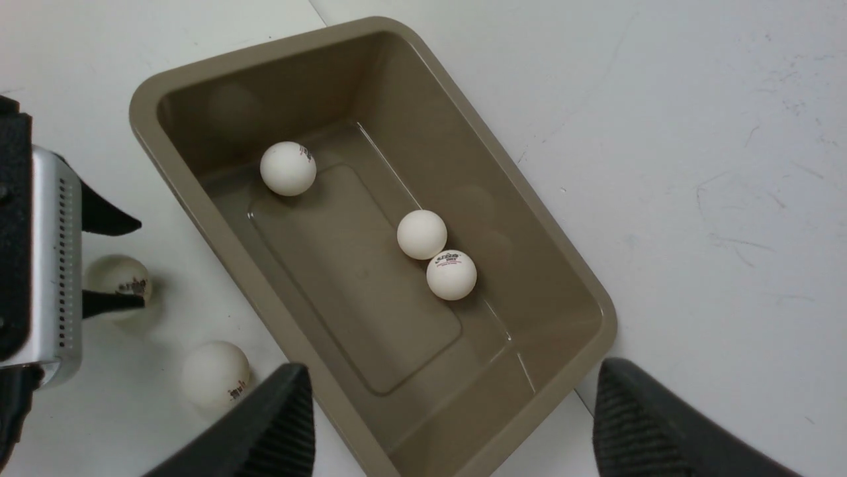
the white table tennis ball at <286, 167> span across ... 1.6 inches
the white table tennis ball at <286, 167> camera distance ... 17.1 inches
